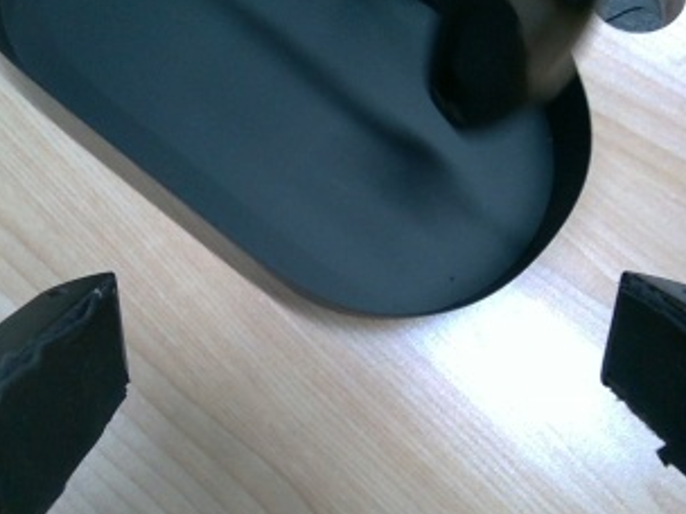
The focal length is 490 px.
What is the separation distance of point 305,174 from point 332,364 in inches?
3.32

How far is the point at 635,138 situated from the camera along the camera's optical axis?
9.03 inches

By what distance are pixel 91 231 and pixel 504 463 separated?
20.2 cm

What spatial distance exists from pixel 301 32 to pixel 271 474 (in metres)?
0.200

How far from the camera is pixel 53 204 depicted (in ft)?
0.709

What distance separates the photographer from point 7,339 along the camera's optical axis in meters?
0.064

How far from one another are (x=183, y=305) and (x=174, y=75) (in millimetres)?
110

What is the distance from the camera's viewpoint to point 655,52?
9.37 inches

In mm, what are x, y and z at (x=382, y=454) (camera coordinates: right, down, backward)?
(16, 81, -200)

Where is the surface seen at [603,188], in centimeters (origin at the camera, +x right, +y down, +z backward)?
(11.6, -3.1, -22.4)

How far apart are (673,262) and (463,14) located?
142mm

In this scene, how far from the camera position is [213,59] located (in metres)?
0.231

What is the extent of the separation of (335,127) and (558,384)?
0.147 metres

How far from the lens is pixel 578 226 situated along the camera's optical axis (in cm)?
22.1

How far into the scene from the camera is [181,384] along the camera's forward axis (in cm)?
20.3

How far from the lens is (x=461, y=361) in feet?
0.683

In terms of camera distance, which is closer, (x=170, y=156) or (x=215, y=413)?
(x=215, y=413)

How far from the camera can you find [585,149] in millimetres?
220

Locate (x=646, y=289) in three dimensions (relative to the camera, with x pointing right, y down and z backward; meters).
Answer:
(0.050, 0.005, -0.083)

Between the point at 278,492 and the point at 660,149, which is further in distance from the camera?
the point at 660,149
